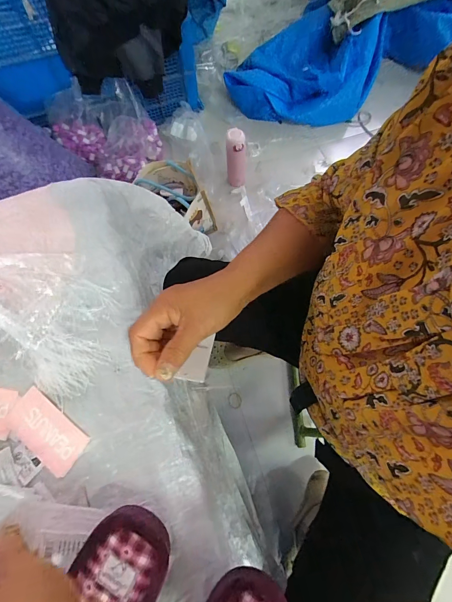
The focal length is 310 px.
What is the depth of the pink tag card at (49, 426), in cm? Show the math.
Opposite edges: (15, 404), (77, 460)
Actual size ≈ 9.6 cm
Size in pixels = √((77 − 15)² + (460 − 404)²) = 84 px
Distance = focal length × actual size / size in pixels = 310 × 9.6 / 84 = 35.4 cm
